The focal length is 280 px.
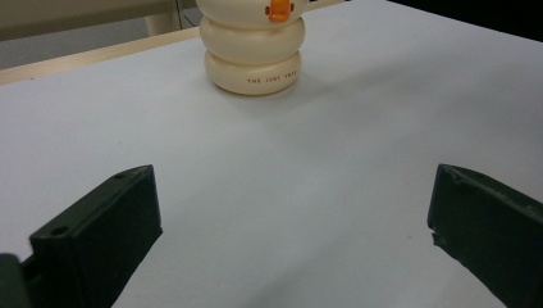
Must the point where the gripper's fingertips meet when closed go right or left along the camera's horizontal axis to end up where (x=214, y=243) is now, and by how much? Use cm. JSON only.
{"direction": "left", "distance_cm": 4.4}

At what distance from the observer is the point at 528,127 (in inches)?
10.35

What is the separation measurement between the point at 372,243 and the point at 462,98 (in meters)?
0.22

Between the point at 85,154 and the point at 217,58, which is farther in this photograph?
the point at 217,58

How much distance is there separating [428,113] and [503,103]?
93 mm

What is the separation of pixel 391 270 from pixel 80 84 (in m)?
0.33

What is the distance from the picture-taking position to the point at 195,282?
0.15m

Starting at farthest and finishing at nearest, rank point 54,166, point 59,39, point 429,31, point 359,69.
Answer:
point 59,39 → point 429,31 → point 359,69 → point 54,166

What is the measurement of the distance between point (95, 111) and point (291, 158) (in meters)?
0.19

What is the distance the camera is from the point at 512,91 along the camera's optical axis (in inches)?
12.16

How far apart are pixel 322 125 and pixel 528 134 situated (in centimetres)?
19.2

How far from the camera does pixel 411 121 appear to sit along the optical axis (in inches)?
10.40

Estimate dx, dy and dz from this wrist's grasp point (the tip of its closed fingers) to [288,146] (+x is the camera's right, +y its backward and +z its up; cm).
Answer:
(0.5, -11.9, 1.4)

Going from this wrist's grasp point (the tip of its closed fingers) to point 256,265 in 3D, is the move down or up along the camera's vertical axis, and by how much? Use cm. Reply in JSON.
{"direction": "down", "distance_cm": 5.6}

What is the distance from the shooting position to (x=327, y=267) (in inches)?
6.26

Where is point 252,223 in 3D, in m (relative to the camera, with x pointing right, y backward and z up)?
(-0.012, -0.178, -0.044)

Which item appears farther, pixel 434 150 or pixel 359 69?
pixel 359 69

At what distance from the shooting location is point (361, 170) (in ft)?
0.71

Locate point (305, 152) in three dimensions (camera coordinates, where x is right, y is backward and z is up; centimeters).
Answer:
(2.8, -22.9, 0.2)

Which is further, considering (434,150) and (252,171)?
(434,150)

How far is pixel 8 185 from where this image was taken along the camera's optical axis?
0.19m

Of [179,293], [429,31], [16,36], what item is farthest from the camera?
[16,36]

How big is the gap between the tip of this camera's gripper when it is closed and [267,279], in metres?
0.07

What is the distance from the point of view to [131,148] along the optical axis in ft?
0.74

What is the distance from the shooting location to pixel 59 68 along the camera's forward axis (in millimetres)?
352

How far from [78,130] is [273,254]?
0.654 ft

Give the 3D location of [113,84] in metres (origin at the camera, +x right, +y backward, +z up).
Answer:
(-0.168, -0.294, 0.075)
